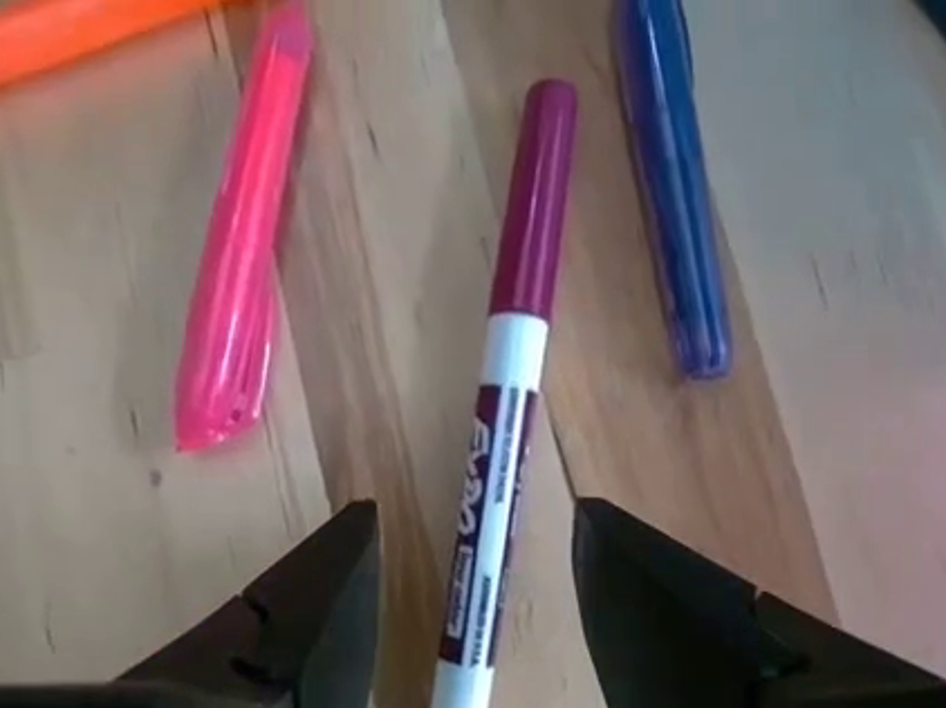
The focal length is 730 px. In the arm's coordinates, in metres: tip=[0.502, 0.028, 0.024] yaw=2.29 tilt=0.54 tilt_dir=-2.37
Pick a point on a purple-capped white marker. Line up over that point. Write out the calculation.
Purple-capped white marker: pixel (496, 404)
Where the gripper would land: (479, 527)
Offset right in the image ≈ 0.004 m
Offset up in the image ≈ 0.022 m
Image right, in the arm's axes = (cos(yaw), sin(yaw)) = (cos(2.29), sin(2.29)) = (-0.659, 0.752)
Image up, in the arm's axes = (-sin(yaw), cos(yaw)) = (-0.752, -0.659)
Move = offset right × image right + offset up × image up = 0.004 × (-0.659, 0.752) + 0.022 × (-0.752, -0.659) = (-0.019, -0.011) m
Target = tip + move = (0.502, 0.028) + (-0.019, -0.011) = (0.483, 0.017) m
Length of the move = √((-0.019)² + (-0.011)²) = 0.022 m
Lined up before the move (within 0.02 m)? 0.022 ≥ 0.02, so no
